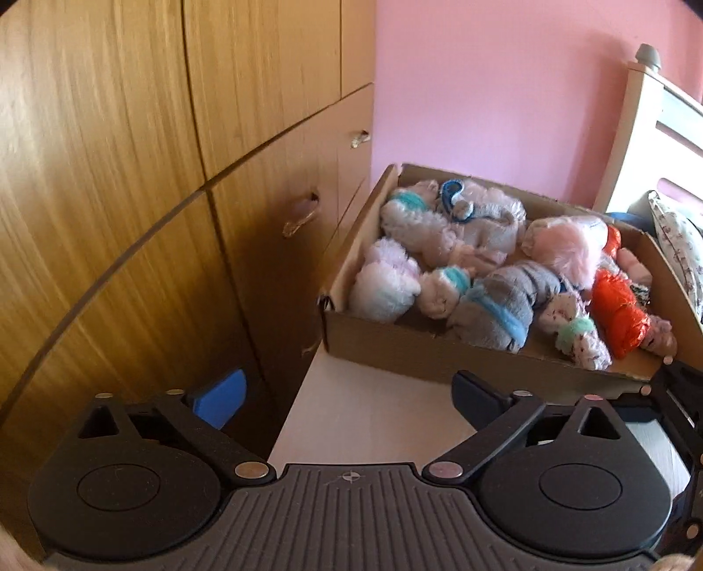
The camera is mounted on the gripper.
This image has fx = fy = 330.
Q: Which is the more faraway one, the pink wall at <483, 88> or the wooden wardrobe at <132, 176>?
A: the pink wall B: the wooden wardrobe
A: A
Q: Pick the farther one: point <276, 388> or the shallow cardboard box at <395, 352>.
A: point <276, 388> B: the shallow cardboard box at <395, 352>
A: A
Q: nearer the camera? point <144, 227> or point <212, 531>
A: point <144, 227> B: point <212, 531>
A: B
